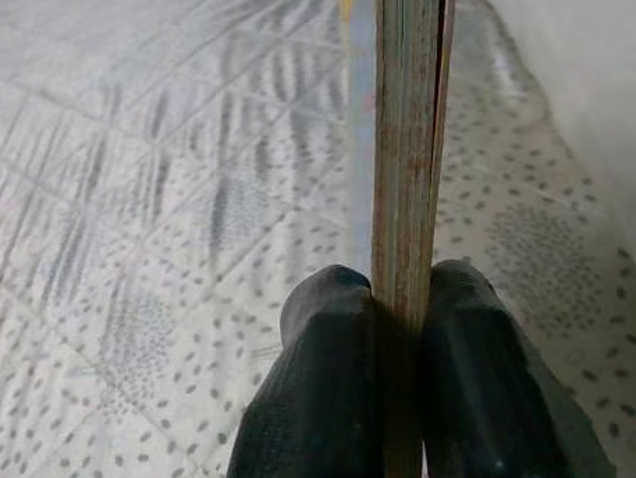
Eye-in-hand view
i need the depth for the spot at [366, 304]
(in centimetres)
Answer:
Maybe 8 centimetres.
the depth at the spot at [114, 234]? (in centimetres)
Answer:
It's about 53 centimetres away.
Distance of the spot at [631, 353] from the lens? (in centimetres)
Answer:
Depth: 32 centimetres.
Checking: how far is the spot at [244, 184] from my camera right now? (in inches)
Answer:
20 inches, roughly.
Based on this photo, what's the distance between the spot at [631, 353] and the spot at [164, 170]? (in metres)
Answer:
Best guess: 0.44 metres.
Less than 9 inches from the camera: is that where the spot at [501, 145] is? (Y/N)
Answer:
N.
